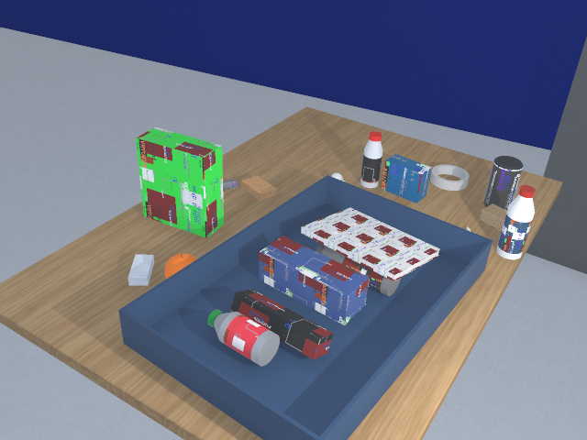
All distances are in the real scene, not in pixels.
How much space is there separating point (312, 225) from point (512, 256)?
1.412 feet

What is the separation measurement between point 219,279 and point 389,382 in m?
0.393

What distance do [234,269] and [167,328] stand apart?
0.201 m

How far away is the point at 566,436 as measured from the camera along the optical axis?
186.4 cm

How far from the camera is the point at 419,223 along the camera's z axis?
127.7cm

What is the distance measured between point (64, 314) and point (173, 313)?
19.1 centimetres

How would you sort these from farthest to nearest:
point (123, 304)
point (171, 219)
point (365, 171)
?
point (365, 171) → point (171, 219) → point (123, 304)

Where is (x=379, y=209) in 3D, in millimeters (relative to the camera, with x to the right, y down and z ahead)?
(190, -23, 1329)

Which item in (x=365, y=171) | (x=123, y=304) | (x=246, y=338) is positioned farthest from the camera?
(x=365, y=171)

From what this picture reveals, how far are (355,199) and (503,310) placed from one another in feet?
4.163

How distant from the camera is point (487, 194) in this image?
1.426m

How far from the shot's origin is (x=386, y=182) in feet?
4.841

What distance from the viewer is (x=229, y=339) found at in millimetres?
984

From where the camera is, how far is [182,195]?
125.6 cm

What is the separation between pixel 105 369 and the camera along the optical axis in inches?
38.17

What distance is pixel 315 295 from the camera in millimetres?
1089

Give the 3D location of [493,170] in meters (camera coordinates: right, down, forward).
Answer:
(0.464, -0.114, 1.390)

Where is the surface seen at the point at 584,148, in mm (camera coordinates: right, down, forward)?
(1138, -282, 2341)

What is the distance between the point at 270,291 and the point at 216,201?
24.9 centimetres

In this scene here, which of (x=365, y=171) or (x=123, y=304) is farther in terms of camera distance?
(x=365, y=171)

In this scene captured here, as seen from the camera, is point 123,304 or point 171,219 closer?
point 123,304

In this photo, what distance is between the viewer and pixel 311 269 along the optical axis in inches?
43.04
